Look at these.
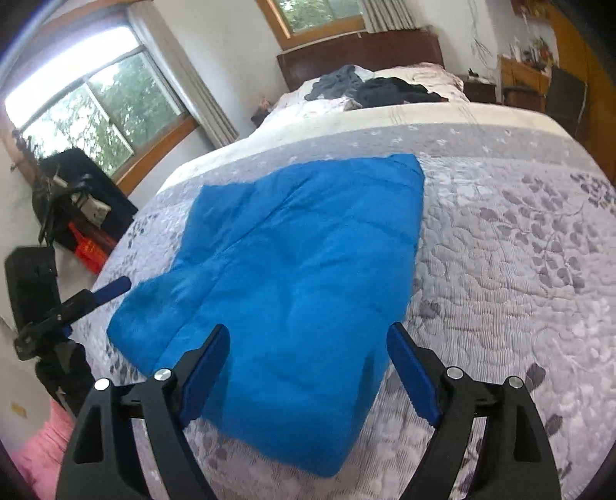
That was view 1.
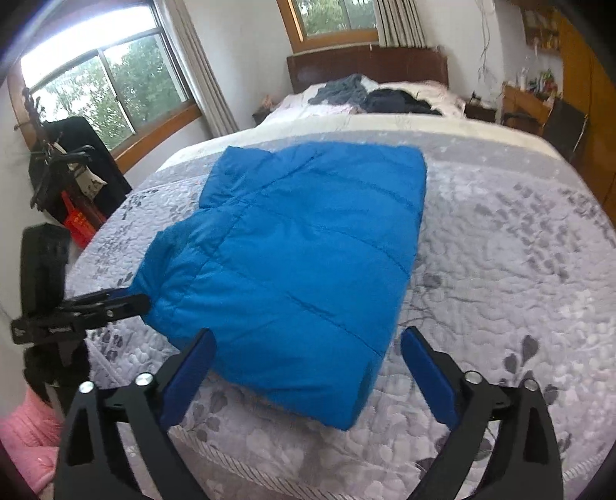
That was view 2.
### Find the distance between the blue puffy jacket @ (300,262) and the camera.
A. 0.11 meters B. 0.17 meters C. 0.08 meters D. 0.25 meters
B.

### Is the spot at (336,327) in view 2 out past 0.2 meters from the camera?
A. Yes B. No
B.

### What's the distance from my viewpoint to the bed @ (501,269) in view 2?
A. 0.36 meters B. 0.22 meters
B.

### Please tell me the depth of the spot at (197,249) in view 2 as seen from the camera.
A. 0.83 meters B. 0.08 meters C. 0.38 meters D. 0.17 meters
D.

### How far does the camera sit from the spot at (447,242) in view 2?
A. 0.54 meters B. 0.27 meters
B.

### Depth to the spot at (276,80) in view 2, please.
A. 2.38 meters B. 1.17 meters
A.

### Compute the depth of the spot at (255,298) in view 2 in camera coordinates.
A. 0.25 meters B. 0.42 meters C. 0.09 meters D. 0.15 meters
D.

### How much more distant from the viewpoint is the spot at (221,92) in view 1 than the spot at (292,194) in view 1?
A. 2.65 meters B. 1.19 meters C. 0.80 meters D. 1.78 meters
D.

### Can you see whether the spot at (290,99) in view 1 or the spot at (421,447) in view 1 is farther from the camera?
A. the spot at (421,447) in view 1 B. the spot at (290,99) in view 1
B.

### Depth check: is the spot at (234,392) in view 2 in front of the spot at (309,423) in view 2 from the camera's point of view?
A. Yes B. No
B.

